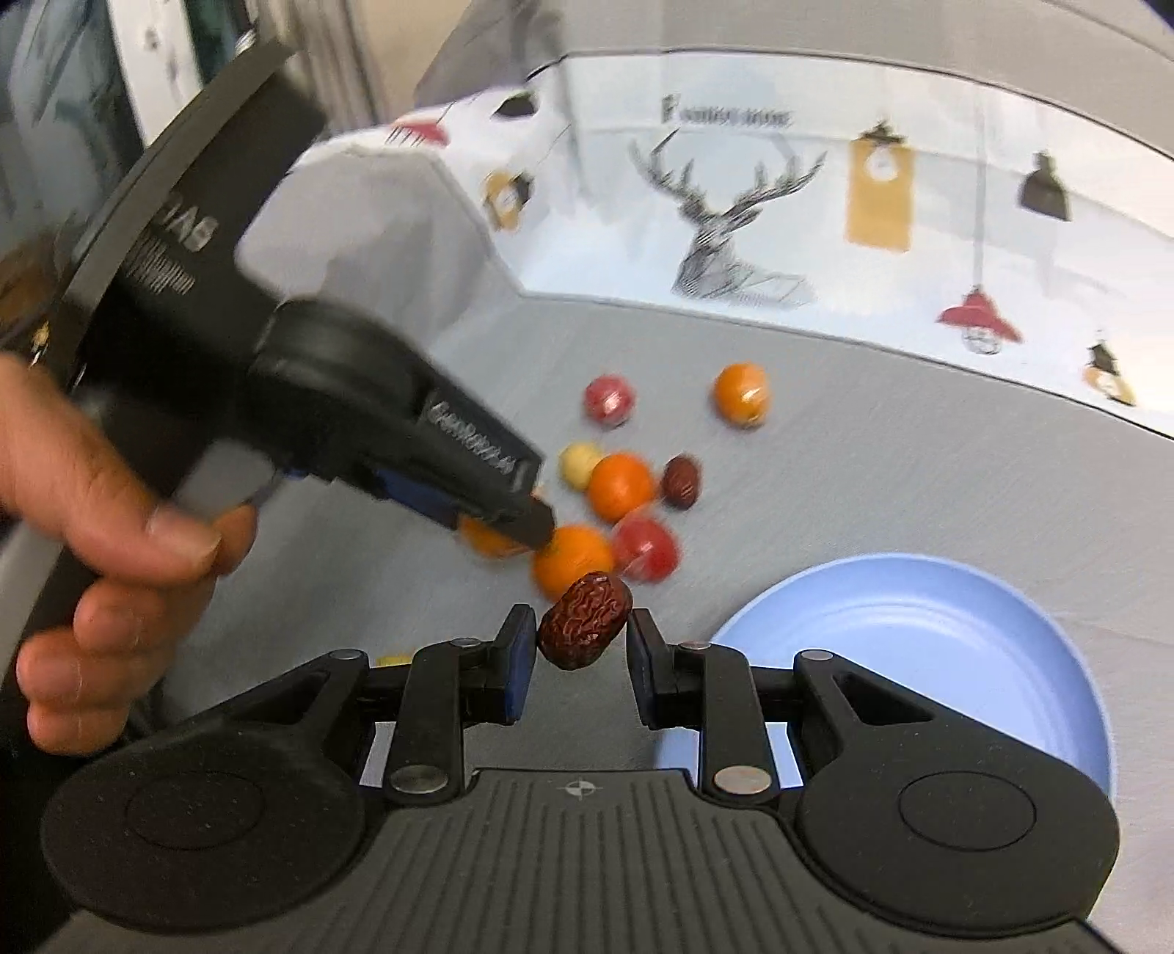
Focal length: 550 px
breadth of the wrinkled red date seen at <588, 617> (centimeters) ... 2
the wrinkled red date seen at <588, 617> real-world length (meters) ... 0.03
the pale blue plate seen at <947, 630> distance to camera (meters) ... 0.20
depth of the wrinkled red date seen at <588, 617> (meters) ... 0.14
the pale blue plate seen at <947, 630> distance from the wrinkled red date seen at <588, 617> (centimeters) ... 17
